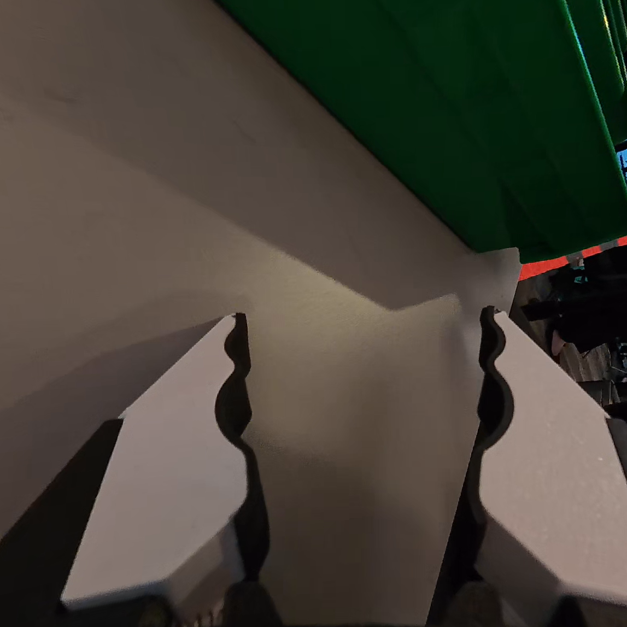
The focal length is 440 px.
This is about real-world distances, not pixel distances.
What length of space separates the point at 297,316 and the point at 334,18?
0.109 meters

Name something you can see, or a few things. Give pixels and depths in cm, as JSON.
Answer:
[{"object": "bin", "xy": [380, 31], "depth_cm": 17.1}]

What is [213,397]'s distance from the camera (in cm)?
9.6

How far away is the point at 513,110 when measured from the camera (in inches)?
7.45

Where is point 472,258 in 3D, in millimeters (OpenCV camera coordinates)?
(117, -38, 314)

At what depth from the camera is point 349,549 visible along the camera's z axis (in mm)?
175

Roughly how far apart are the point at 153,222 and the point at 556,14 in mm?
149

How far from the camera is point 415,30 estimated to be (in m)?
0.167

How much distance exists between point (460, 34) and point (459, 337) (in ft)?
0.560

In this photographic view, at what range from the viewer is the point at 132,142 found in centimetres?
14.4

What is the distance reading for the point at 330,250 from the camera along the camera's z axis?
0.662ft

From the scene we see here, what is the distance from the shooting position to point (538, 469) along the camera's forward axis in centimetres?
7.1

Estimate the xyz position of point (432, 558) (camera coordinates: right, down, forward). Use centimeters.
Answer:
(6.3, 13.1, 21.5)

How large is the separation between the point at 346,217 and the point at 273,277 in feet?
0.197

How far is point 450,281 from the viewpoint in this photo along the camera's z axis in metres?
0.284
